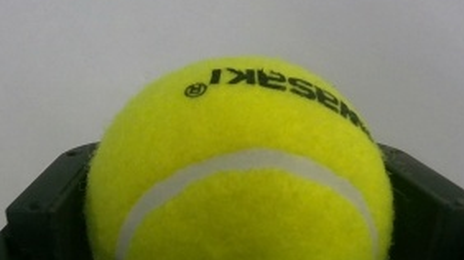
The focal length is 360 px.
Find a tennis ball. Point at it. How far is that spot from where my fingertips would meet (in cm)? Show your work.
Where the fingertips would meet: at (231, 193), depth: about 11.2 cm
Tennis ball: at (239, 204), depth: about 6.0 cm
Forward = object depth - fingertip depth = 6.0 - 11.2 = -5.2 cm
Right of the fingertips: about -0.3 cm
Down from the fingertips: about -0.1 cm
Total distance = sqrt(forward^2 + right^2 + down^2) = sqrt((-5.2)^2 + (-0.3)^2 + (-0.1)^2) = 5.2 cm
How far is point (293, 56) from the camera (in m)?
0.178
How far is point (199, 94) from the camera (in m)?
0.067
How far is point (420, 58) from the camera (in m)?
0.173
